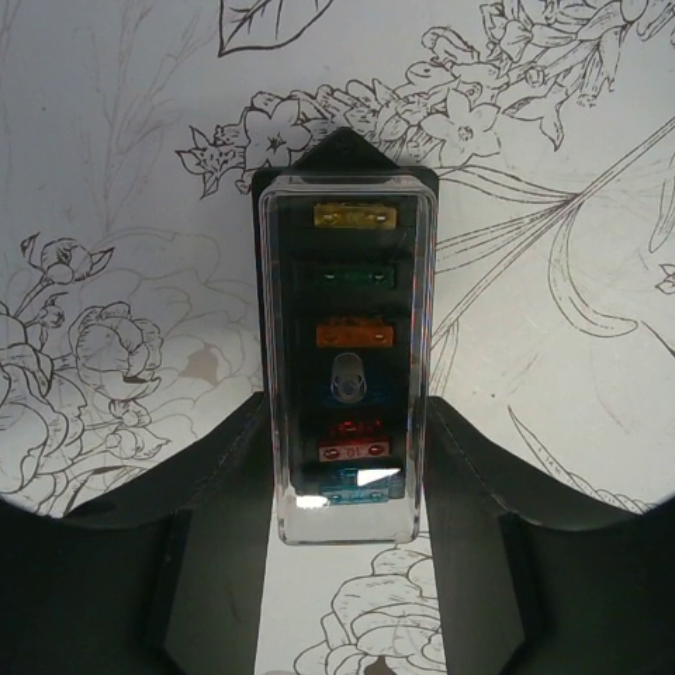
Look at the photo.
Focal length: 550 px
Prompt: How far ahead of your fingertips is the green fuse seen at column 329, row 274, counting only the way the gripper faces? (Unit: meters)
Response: 0.016 metres

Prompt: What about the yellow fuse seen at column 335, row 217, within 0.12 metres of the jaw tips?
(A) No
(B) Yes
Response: (B)

